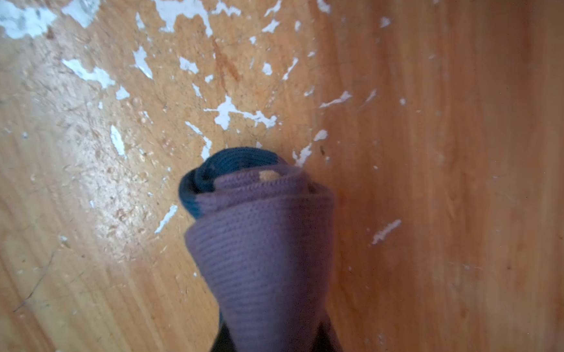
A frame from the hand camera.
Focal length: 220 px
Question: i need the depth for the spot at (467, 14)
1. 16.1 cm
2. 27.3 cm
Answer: 1. 16.1 cm

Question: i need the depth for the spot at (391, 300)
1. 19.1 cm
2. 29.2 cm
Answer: 1. 19.1 cm

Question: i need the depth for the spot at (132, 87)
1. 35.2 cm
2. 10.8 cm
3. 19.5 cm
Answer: 2. 10.8 cm

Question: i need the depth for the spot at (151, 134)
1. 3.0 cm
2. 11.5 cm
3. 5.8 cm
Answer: 2. 11.5 cm

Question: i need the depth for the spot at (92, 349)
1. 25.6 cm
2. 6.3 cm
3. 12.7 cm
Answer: 3. 12.7 cm

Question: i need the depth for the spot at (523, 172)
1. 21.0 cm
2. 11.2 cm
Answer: 1. 21.0 cm

